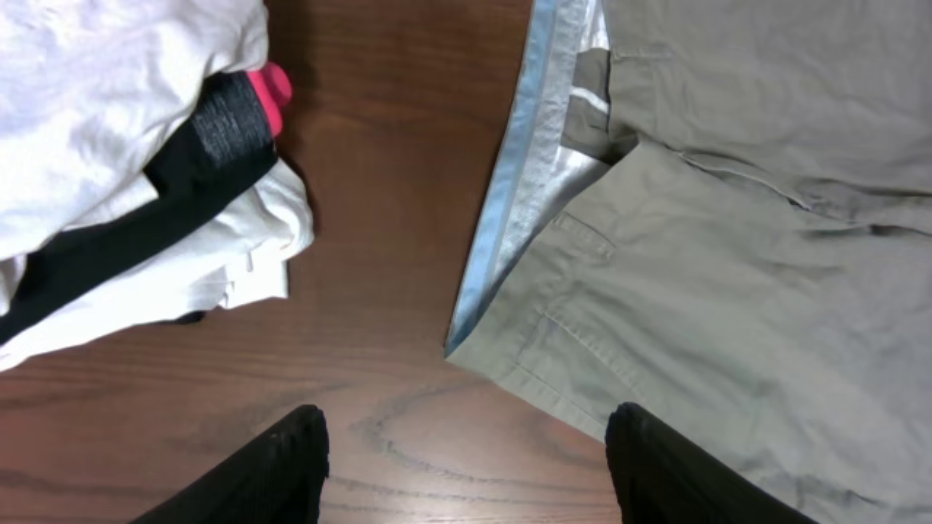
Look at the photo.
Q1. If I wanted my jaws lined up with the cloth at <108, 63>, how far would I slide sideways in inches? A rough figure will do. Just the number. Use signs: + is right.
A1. -6

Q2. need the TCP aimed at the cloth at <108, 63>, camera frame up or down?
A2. up

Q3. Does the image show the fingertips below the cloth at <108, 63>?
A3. yes

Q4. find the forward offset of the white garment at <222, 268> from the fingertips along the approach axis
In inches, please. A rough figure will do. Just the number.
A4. 7

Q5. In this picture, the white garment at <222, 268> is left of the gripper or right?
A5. left

